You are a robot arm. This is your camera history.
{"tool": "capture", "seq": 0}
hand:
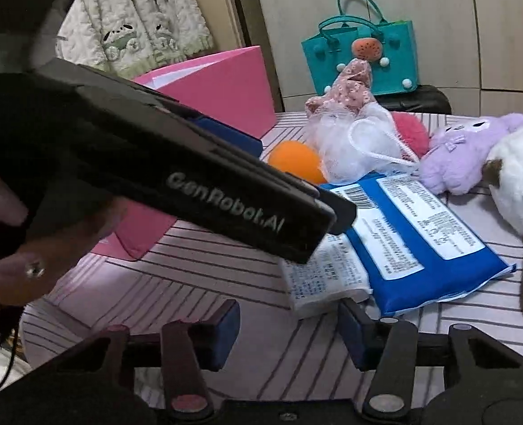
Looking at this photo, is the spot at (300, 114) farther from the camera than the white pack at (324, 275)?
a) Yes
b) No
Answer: a)
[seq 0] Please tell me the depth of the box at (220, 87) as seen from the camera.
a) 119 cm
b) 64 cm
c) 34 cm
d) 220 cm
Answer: c)
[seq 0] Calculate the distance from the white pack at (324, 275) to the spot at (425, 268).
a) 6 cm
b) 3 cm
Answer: a)
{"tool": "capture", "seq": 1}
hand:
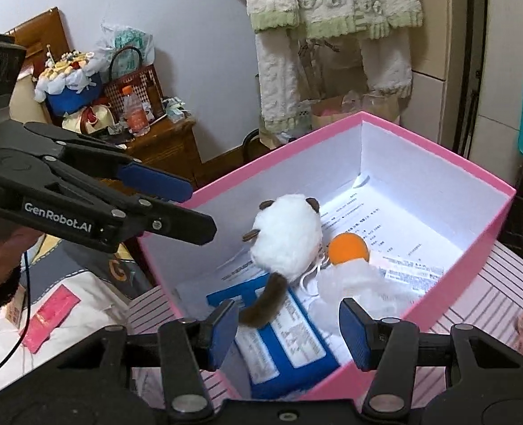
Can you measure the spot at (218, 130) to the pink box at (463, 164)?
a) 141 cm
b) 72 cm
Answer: a)
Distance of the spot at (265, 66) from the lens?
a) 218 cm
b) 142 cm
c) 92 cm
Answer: c)
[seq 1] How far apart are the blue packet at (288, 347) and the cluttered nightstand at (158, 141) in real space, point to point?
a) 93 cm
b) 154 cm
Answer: a)
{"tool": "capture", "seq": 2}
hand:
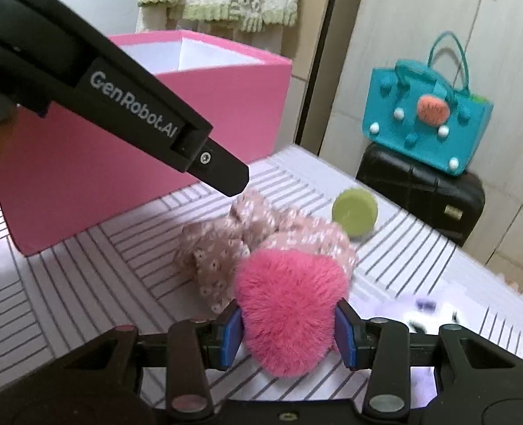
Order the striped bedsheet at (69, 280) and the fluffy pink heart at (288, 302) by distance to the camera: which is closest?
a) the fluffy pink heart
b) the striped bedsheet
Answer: a)
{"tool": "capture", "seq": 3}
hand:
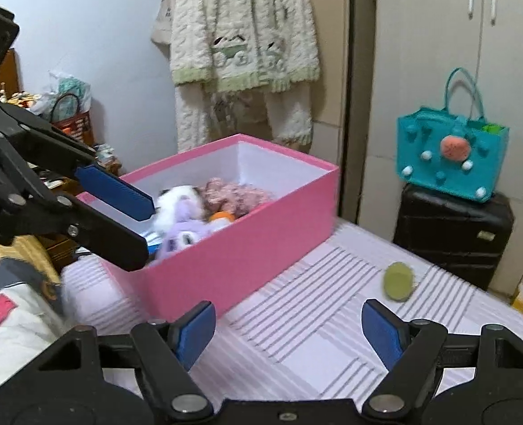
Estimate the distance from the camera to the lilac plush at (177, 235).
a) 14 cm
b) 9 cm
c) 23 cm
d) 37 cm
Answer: d)
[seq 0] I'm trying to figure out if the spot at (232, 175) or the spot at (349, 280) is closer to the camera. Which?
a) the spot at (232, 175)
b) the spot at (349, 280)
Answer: a)
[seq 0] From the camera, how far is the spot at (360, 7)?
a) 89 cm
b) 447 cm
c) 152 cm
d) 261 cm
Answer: a)
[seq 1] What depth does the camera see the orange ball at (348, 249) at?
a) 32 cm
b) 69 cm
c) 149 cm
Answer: a)
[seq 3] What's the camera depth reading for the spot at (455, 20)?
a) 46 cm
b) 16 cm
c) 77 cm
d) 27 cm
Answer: c)
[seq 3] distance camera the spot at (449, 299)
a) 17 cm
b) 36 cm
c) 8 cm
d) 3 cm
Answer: b)
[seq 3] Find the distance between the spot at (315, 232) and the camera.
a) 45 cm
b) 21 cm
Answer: a)
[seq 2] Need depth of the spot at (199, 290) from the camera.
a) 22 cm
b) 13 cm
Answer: a)
